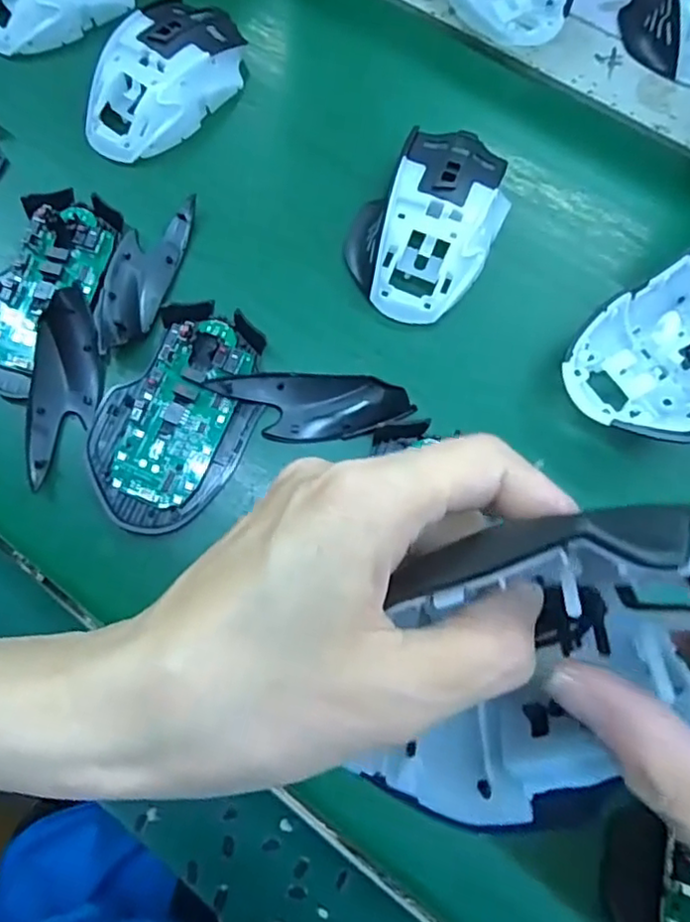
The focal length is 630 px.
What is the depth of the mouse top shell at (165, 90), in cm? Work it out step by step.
Endpoints: (165, 0), (165, 152)
Actual span ≈ 9.1 cm
Span in the image = 152 - 0 = 152 px
Distance from the camera = focal length × actual span / span in the image = 630 × 9.1 / 152 = 37.7 cm
